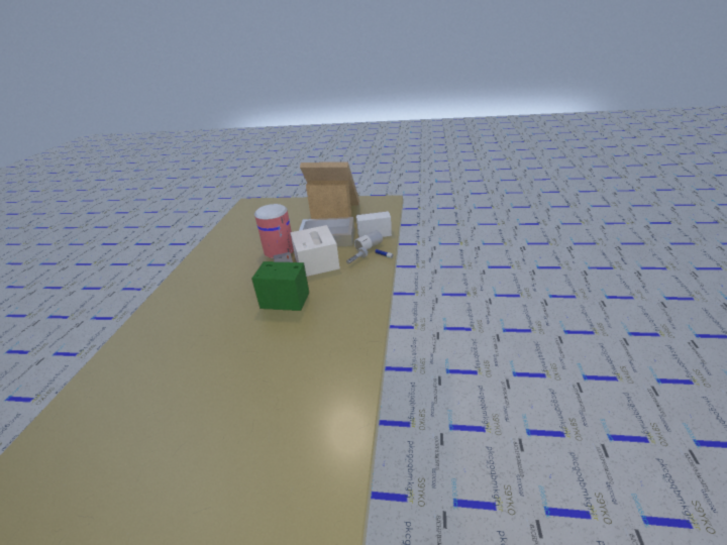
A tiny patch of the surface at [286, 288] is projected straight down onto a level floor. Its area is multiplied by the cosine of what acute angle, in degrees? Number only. 90
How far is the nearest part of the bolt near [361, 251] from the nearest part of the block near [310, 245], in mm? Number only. 17
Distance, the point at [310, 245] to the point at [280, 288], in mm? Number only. 141
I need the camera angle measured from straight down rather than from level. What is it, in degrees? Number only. 57
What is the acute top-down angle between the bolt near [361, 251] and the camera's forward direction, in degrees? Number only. 44
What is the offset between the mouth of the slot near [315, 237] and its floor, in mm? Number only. 16
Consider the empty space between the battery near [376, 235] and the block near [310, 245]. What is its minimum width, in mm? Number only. 54
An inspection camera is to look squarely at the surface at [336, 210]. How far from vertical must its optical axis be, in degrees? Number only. 90
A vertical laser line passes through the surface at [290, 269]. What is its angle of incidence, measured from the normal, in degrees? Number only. 1
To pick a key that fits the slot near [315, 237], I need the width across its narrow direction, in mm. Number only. 19
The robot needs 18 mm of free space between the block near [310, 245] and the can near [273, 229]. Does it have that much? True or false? false
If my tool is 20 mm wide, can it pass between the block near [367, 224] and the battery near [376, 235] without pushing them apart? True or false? false
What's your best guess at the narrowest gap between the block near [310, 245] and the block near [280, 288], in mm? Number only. 53
